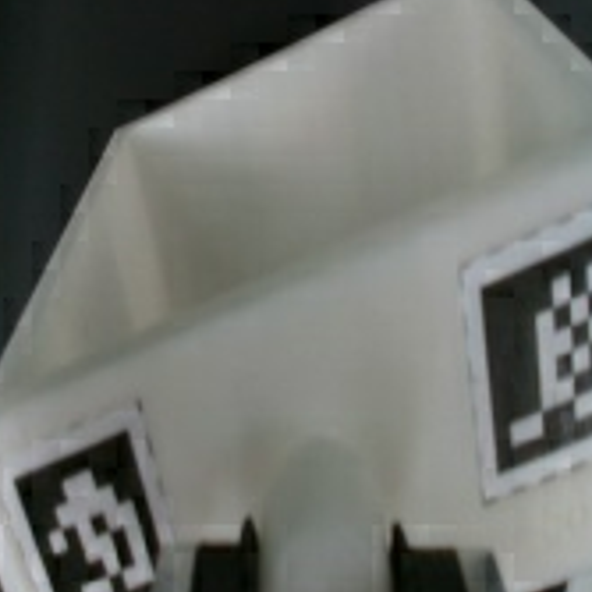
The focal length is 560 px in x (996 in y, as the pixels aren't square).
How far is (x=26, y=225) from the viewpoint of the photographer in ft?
0.58

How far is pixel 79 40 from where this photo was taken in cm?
17.5

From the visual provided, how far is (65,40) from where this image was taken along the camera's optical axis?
0.570 feet

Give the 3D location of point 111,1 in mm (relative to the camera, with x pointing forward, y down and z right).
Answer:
(175, -52, -58)

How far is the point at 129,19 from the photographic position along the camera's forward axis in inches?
6.94

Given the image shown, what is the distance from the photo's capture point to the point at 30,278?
0.18 m

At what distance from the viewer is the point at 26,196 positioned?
177 millimetres

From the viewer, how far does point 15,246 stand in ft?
0.58

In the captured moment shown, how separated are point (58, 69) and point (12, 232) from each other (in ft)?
0.11

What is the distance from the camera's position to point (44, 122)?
17.5 centimetres

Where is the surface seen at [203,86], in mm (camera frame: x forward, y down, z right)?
(182, -38, -30)

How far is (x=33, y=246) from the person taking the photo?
0.18 meters

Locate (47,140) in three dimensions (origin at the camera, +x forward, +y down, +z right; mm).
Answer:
(176, -28, -78)

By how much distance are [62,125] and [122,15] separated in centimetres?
2.7
